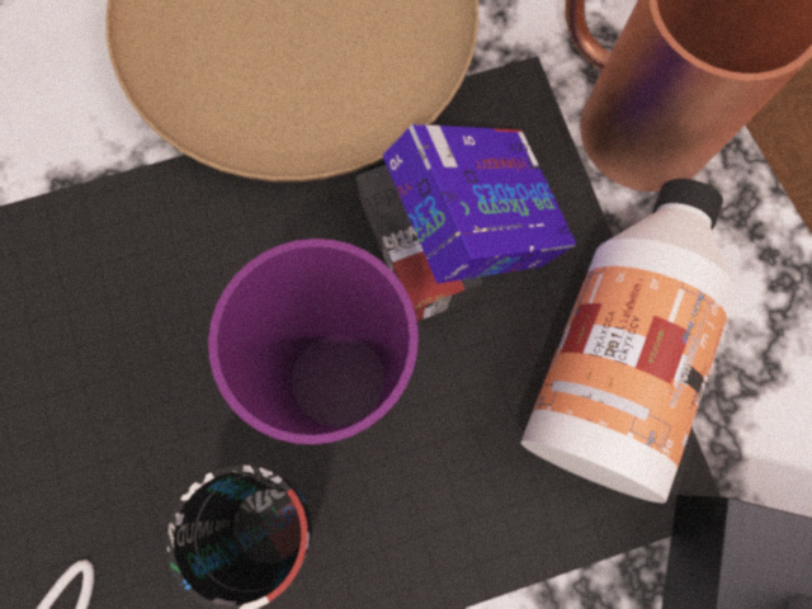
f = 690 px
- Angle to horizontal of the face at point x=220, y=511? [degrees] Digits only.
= 81
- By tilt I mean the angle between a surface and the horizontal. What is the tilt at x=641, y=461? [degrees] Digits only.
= 17
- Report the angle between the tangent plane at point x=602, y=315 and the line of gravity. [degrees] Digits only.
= 43
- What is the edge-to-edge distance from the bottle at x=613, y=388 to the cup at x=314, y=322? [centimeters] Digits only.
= 6.2
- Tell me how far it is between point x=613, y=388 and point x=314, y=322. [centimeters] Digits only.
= 13.8
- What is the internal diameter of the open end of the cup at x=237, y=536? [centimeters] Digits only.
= 4.8
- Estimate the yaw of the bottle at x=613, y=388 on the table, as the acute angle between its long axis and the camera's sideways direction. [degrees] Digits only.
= 66
